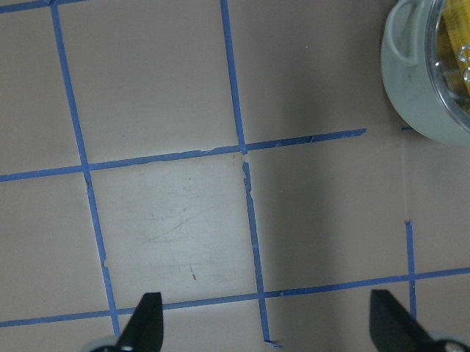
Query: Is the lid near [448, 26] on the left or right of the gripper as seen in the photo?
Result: It's right for the lid near [448, 26].
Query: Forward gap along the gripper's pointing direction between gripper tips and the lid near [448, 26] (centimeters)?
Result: About 27.8 centimeters, forward only.
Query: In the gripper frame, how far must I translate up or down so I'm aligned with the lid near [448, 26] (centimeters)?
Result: Moving 21.2 centimeters up aligns it.
